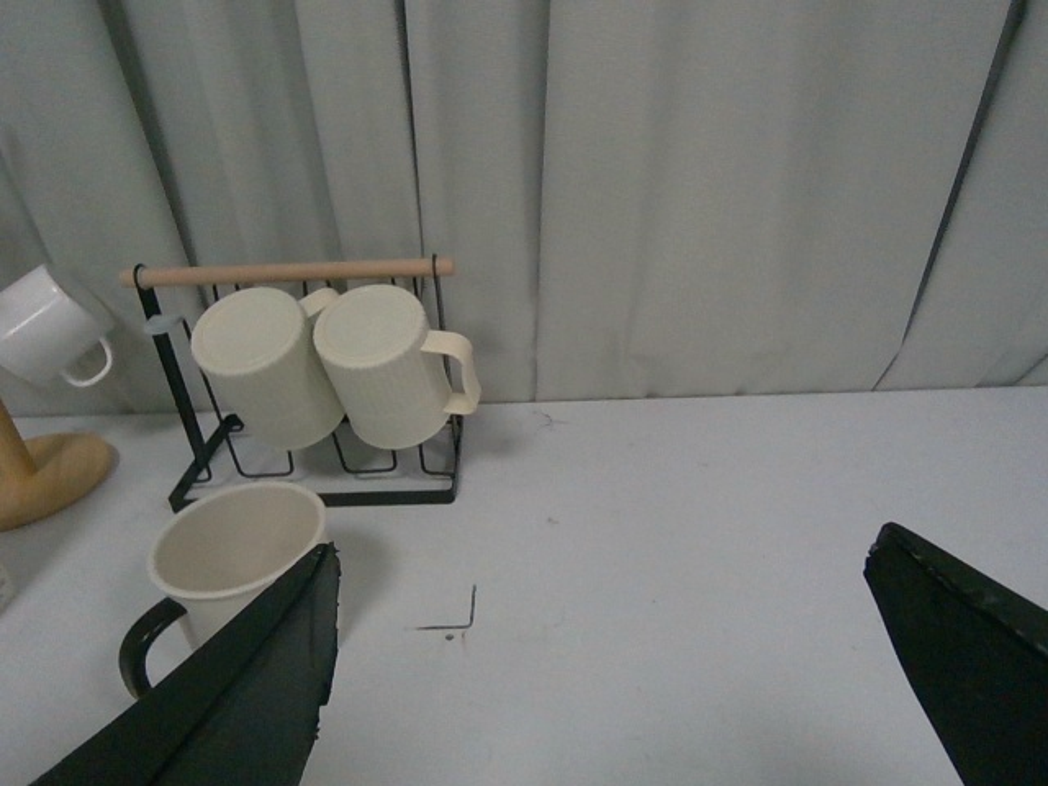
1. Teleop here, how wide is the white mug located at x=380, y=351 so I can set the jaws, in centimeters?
Probably around 8.7 centimeters.
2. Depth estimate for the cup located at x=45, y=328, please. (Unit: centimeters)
46.9 centimeters or so.
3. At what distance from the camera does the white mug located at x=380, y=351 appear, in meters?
The white mug located at x=380, y=351 sits about 0.414 meters away.
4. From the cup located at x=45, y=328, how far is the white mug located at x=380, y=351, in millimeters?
Straight line: 264 millimeters.
